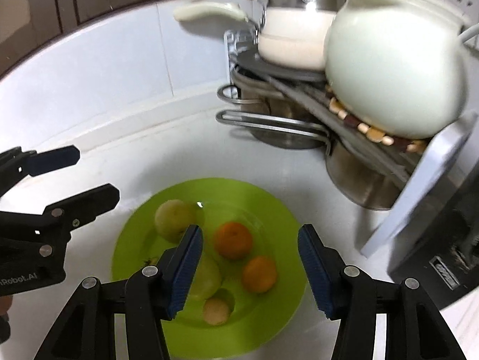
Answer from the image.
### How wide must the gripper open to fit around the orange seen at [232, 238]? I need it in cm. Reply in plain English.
The real width of the orange seen at [232, 238] is roughly 4.0cm.

